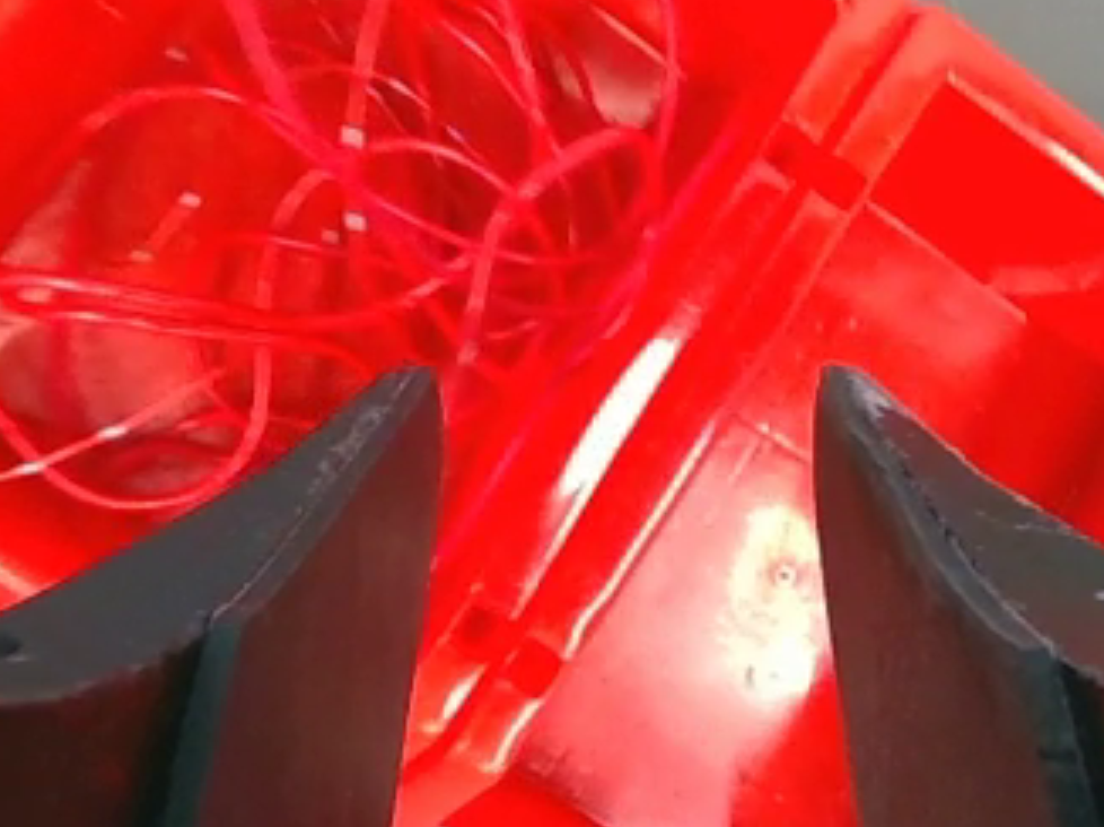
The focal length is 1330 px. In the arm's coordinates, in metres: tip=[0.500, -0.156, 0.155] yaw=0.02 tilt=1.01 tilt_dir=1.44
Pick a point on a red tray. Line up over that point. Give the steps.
Red tray: at (628, 821)
Spot straight below the gripper: (536, 400)
Gap right in the image ≈ 0.030 m
Gap up in the image ≈ -0.088 m
Image right, in the arm's axes = (cos(yaw), sin(yaw)) = (cos(0.02), sin(0.02)) = (1.000, 0.020)
Image up, in the arm's axes = (-sin(yaw), cos(yaw)) = (-0.020, 1.000)
Move = gap right × image right + gap up × image up = 0.030 × (1.000, 0.020) + (-0.088) × (-0.020, 1.000) = (0.032, -0.087) m
Goal = tip + move = (0.500, -0.156) + (0.032, -0.087) = (0.532, -0.243) m
Length of the move = √(0.032² + (-0.087)²) = 0.093 m
Lined up already (within 0.02 m)? 0.093 ≥ 0.02, so no
